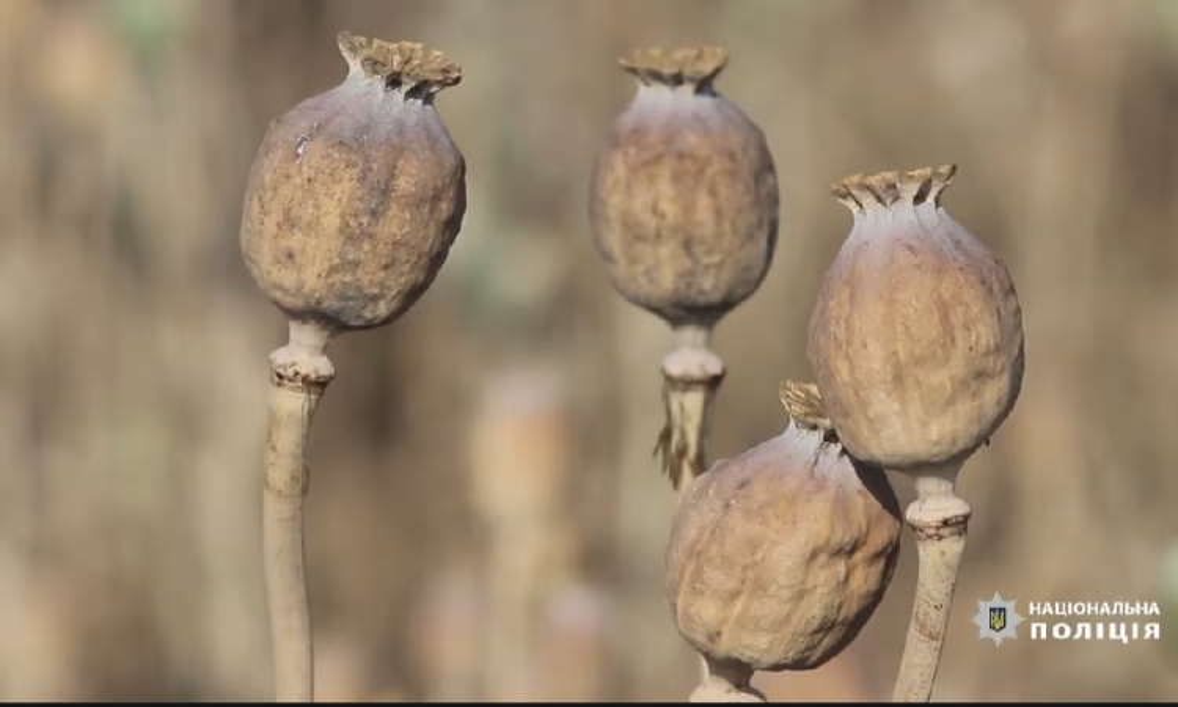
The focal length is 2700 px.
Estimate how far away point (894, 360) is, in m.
0.40
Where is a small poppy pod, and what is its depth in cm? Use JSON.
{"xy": [914, 329], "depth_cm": 40.4}
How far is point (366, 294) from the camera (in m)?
0.43
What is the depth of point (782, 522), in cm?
42.4
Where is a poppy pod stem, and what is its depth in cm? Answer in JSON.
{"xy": [288, 503], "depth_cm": 43.9}
